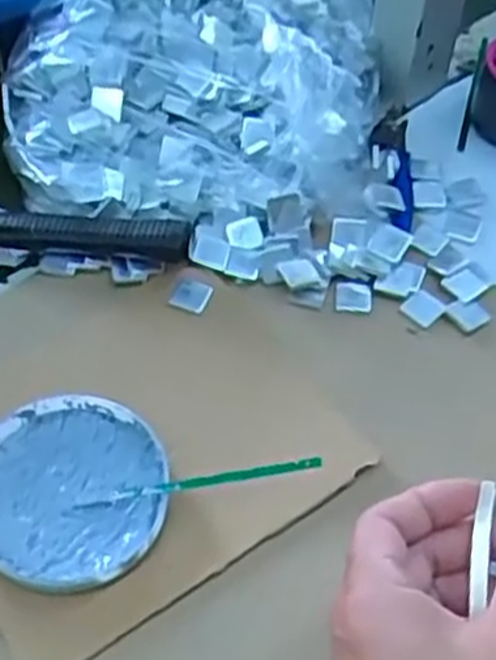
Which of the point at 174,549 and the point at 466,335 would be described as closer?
the point at 174,549

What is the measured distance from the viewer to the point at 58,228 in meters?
0.55

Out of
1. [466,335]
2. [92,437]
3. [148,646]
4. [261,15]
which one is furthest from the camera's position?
[261,15]

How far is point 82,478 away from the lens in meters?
0.46

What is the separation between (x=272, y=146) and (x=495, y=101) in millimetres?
151

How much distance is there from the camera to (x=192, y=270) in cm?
54.5

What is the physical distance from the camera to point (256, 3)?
23.81 inches

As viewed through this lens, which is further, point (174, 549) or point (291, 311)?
point (291, 311)

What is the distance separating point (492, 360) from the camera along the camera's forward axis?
0.53 m

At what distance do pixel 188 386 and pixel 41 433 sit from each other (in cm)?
8.4

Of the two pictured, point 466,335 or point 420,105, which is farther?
point 420,105

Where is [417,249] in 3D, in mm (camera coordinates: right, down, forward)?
(102, -48, 564)

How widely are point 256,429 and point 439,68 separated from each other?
0.962 ft

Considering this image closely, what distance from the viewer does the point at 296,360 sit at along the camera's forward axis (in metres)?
0.52

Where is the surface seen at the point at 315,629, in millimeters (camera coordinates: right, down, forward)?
(31, 140, 424)

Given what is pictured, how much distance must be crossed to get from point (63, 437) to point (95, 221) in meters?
0.14

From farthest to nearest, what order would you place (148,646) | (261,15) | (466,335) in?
1. (261,15)
2. (466,335)
3. (148,646)

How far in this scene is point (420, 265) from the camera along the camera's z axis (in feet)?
1.83

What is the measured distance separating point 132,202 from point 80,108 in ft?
0.24

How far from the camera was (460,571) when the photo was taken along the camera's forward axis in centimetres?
37.1

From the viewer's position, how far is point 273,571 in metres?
0.44

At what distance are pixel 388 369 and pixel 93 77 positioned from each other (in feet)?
0.86

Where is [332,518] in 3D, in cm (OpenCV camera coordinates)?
(4.2, 9.5, 45.8)
